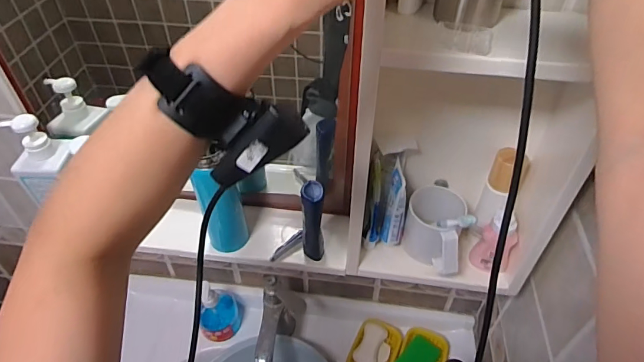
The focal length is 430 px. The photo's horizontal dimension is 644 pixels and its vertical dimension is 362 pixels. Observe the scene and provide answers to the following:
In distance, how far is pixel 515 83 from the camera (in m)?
0.581

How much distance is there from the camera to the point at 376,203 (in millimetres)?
611

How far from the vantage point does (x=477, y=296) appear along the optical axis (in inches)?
34.83

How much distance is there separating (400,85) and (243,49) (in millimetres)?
367

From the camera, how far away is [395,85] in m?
0.573

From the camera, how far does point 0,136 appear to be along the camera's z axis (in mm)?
754

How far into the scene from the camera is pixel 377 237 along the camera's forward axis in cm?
65.1

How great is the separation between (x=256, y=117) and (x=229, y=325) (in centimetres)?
71.6

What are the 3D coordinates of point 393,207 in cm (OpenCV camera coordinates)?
(9.8, 3.7, 58.6)

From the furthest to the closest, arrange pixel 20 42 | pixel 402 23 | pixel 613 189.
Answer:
1. pixel 20 42
2. pixel 402 23
3. pixel 613 189

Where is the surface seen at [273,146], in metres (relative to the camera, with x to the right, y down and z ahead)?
(-0.032, -0.023, 0.280)

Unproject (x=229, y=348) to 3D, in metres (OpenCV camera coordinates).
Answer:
(-0.195, 0.354, 0.900)

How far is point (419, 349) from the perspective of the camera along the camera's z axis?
833mm

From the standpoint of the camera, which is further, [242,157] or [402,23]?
[402,23]

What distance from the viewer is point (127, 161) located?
0.255 metres

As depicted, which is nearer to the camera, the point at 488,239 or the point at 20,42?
the point at 488,239

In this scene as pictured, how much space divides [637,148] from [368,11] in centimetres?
24.6

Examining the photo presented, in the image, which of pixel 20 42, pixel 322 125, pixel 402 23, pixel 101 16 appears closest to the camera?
pixel 402 23

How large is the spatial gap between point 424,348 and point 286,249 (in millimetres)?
373

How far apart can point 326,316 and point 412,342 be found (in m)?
0.191

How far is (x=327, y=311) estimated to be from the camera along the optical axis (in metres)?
0.934

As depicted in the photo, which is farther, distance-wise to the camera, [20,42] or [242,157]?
[20,42]

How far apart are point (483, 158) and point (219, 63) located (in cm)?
48.7
